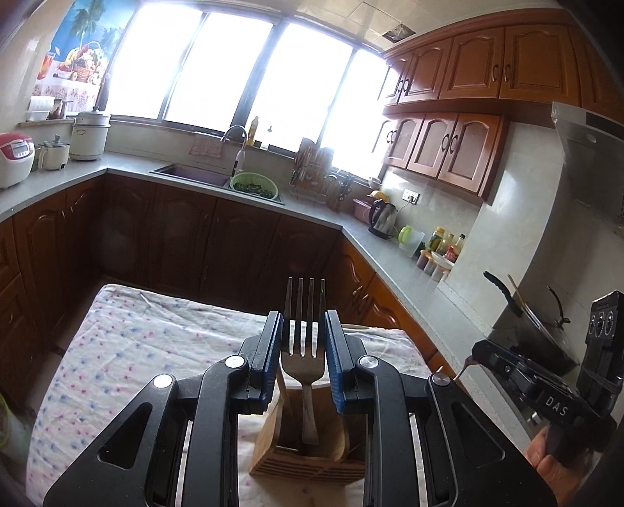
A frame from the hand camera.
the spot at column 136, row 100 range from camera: 1.35 m.
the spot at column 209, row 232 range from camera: 1.26 m.
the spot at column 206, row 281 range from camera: 1.39 m.
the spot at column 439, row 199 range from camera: 1.36 m.
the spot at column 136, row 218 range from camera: 1.13 m.
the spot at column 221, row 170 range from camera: 1.61 m.
